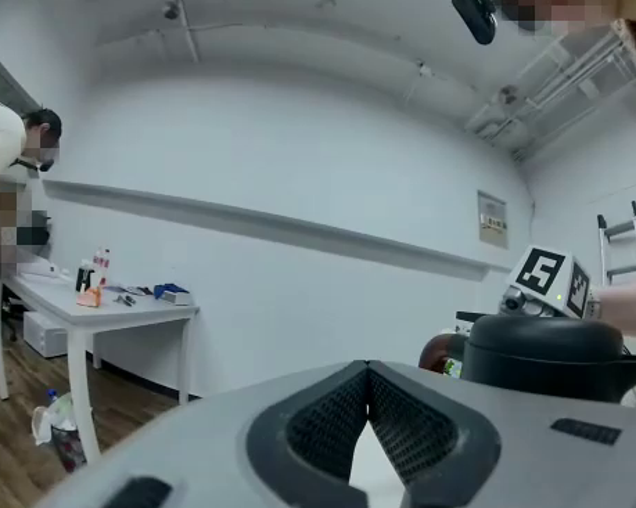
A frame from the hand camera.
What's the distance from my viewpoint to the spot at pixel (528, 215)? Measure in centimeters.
about 167.6 cm
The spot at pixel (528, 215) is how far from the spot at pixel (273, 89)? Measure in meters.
about 3.111 m
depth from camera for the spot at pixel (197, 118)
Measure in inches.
about 64.7 in
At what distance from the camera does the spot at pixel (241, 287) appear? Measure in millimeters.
about 1518 mm
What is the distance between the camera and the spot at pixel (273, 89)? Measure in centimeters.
about 172.6 cm
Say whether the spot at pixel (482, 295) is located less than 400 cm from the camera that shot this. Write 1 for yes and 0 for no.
1
